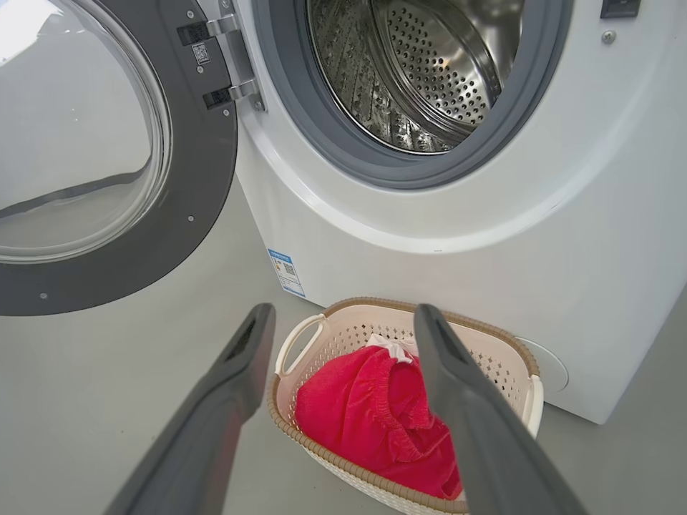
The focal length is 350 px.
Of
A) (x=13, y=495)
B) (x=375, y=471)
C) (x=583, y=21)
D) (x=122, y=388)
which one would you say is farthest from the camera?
(x=122, y=388)

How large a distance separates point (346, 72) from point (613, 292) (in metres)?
0.429

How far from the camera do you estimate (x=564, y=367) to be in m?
0.400

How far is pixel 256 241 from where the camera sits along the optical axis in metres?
0.885

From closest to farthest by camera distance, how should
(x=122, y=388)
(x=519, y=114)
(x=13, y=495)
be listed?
1. (x=519, y=114)
2. (x=13, y=495)
3. (x=122, y=388)

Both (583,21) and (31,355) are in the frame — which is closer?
(583,21)

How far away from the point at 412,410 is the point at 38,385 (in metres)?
0.704

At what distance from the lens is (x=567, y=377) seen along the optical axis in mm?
407

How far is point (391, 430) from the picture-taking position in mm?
379

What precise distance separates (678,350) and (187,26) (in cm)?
75.7

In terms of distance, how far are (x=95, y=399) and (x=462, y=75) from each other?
797 mm

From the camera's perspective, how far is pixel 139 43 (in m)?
0.375

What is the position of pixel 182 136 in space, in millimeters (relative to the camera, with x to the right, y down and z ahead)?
(-206, -156, 440)

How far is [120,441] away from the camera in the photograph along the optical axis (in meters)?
0.509

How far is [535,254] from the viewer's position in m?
0.342

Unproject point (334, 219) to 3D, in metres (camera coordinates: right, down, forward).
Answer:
(-0.014, -0.056, 0.519)

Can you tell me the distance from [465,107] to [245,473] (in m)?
0.606

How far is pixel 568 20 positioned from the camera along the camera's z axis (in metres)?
0.239

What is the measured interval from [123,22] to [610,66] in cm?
45.3

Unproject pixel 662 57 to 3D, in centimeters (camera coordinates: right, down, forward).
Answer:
(19.6, -12.3, 21.0)

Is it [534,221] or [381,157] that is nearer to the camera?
[534,221]

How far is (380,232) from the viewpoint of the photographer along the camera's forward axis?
0.491 m

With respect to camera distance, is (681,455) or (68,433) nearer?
(681,455)
